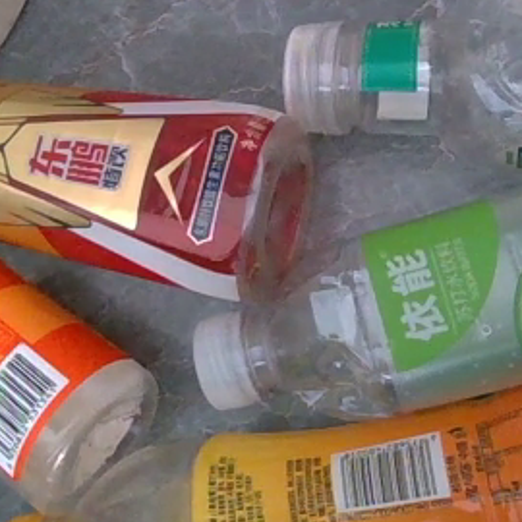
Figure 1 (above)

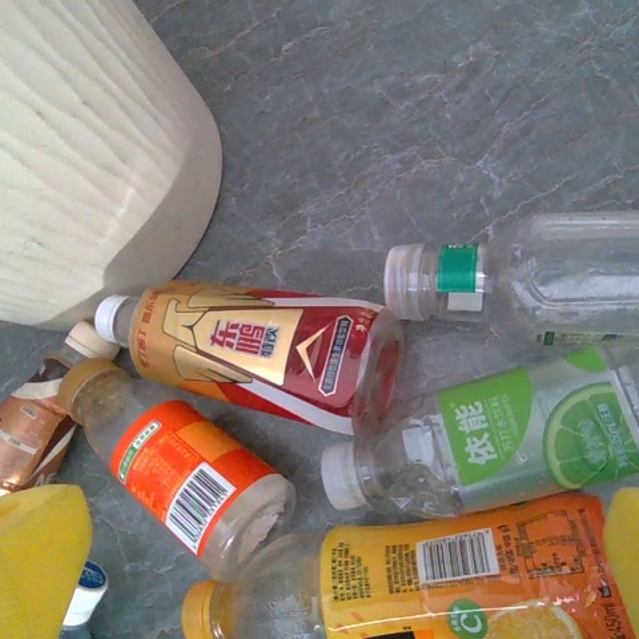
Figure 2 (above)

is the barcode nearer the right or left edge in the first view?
Right
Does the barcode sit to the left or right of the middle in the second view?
Left
